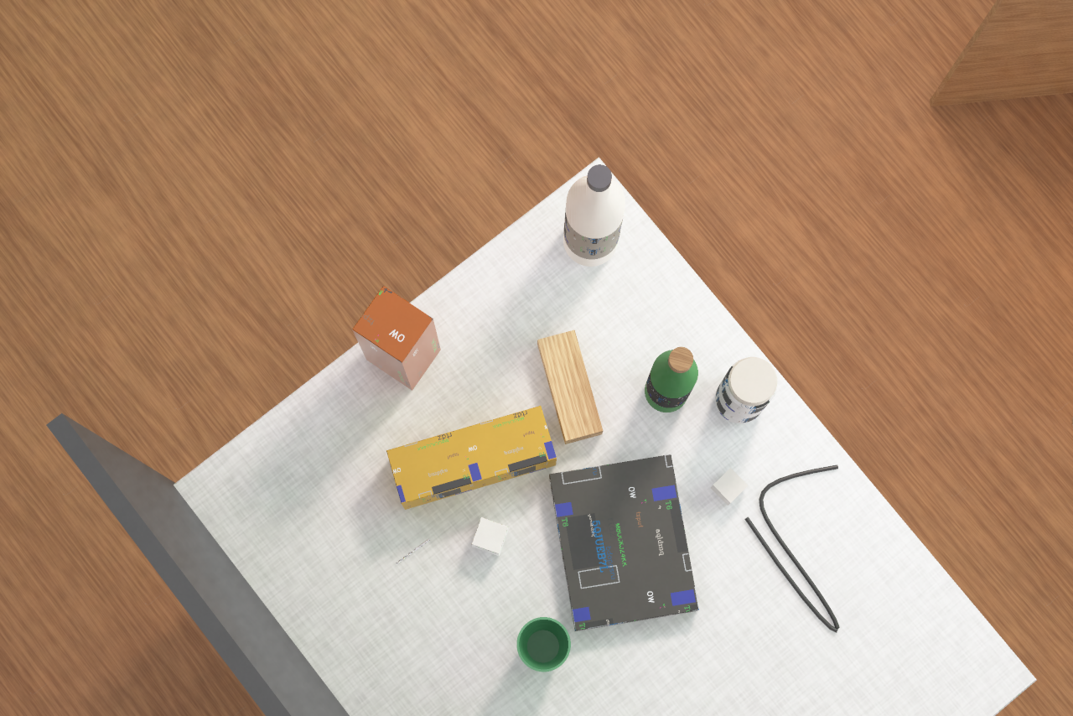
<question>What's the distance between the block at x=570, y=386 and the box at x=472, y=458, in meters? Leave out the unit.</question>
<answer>0.17</answer>
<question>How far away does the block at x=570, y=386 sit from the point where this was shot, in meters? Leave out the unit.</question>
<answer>2.35</answer>
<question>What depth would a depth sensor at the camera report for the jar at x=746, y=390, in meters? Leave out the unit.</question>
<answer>2.24</answer>
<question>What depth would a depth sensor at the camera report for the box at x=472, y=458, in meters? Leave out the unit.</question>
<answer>2.29</answer>
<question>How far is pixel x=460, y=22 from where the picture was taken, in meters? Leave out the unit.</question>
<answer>3.47</answer>
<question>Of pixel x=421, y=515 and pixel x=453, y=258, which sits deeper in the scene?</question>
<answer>pixel x=453, y=258</answer>
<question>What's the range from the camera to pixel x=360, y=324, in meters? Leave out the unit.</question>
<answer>2.19</answer>
